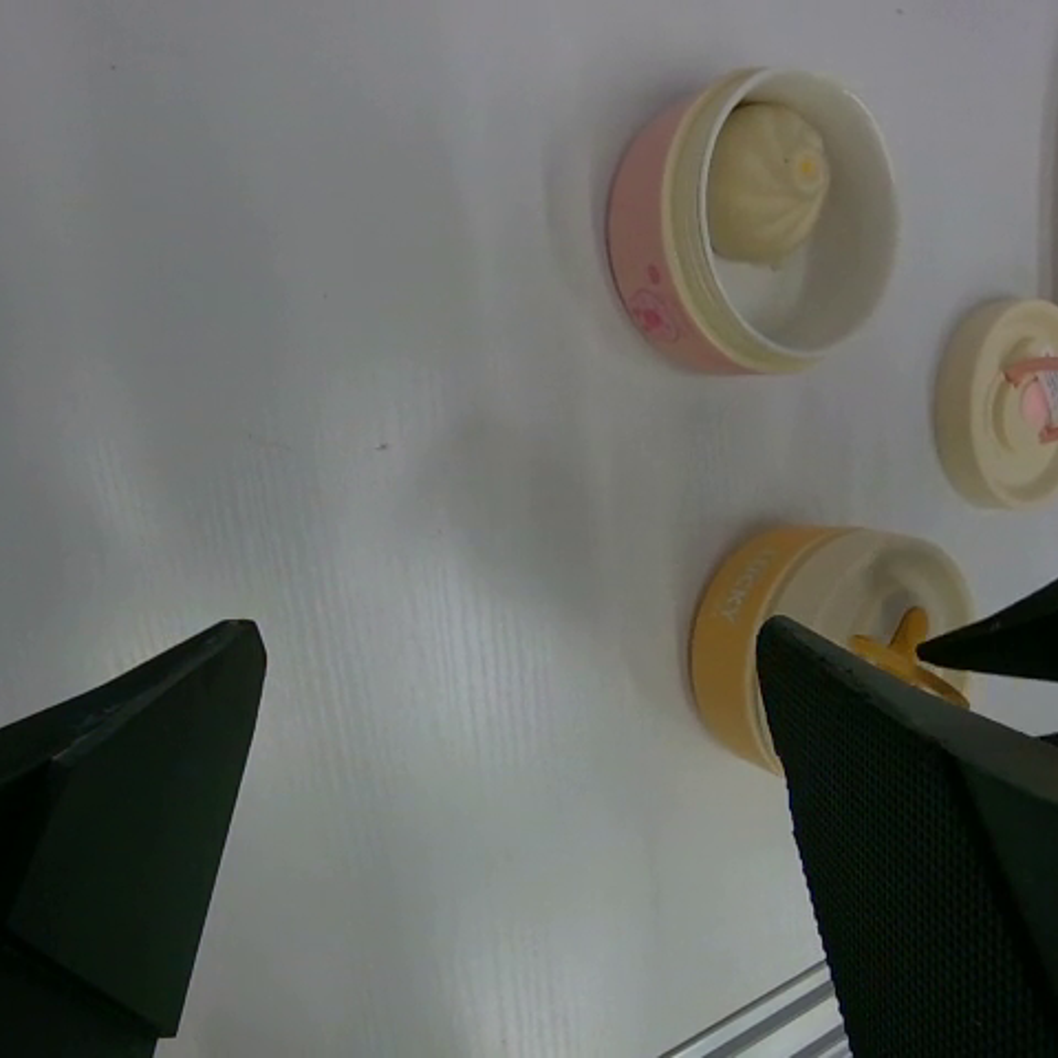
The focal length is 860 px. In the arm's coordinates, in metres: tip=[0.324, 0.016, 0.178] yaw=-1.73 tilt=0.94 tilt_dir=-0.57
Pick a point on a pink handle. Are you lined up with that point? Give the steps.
Pink handle: pixel (1037, 364)
Spot straight below the gripper: (279, 570)
Gap right in the picture ≈ 0.399 m
Gap up in the picture ≈ 0.095 m
Picture right, in the arm's axes = (cos(yaw), sin(yaw)) = (cos(-1.73), sin(-1.73)) = (-0.159, -0.987)
Picture up, in the arm's axes = (-sin(yaw), cos(yaw)) = (0.987, -0.159)
Move = gap right × picture right + gap up × picture up = 0.399 × (-0.159, -0.987) + 0.095 × (0.987, -0.159) = (0.030, -0.409) m
Goal = tip + move = (0.324, 0.016) + (0.030, -0.409) = (0.354, -0.393) m
Distance to move = √(0.030² + (-0.409)²) = 0.410 m
Lined up (within 0.02 m)? 0.410 ≥ 0.02, so no
